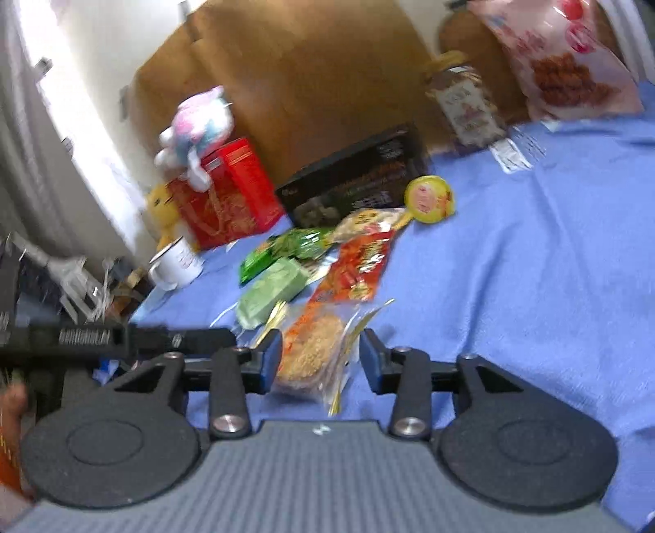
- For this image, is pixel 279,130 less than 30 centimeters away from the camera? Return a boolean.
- False
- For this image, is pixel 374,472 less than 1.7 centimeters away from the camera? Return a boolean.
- False
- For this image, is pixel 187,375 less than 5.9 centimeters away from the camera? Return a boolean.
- False
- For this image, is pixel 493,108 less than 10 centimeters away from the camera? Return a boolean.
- False
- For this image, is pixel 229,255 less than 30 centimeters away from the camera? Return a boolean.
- False
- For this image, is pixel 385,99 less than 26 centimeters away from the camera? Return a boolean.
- False
